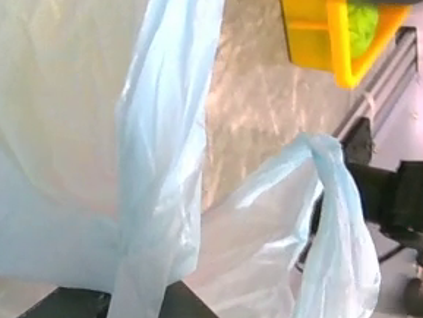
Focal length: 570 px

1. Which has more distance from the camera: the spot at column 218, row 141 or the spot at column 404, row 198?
spot at column 404, row 198
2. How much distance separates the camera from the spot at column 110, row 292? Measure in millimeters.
98
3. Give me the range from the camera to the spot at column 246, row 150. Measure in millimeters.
515
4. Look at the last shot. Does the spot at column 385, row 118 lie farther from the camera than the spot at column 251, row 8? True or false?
true
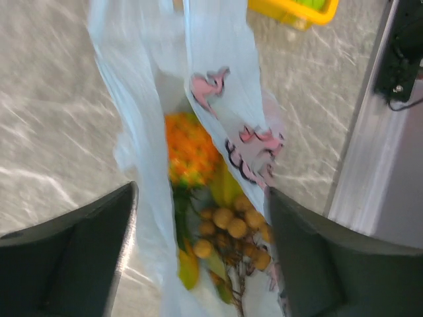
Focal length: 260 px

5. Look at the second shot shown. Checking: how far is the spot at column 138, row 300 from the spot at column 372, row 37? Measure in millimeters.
604
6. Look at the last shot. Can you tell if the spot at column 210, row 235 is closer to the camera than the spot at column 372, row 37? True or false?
true
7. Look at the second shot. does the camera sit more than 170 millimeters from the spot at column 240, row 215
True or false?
true
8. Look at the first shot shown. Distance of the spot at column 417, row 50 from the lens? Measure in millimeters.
855
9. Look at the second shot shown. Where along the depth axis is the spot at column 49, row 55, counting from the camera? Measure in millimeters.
389
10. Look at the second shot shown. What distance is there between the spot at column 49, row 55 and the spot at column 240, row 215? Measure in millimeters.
373
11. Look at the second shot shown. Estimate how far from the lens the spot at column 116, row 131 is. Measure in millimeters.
402
